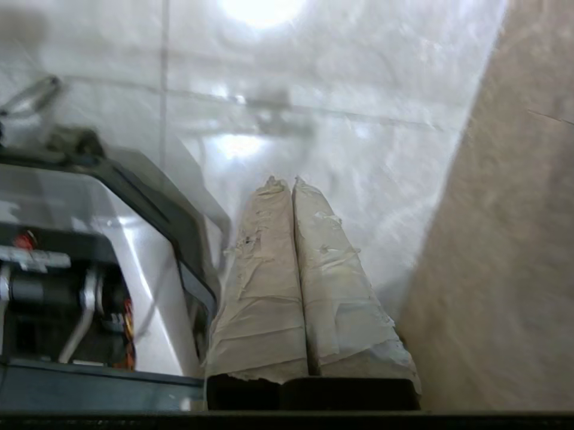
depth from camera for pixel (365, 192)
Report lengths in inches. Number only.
31.6

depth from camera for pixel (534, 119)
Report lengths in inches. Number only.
22.7

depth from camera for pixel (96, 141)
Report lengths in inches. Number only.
27.5

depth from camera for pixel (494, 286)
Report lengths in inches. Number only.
24.6

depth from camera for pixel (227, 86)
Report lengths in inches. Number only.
27.3

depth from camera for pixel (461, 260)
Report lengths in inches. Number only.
28.3

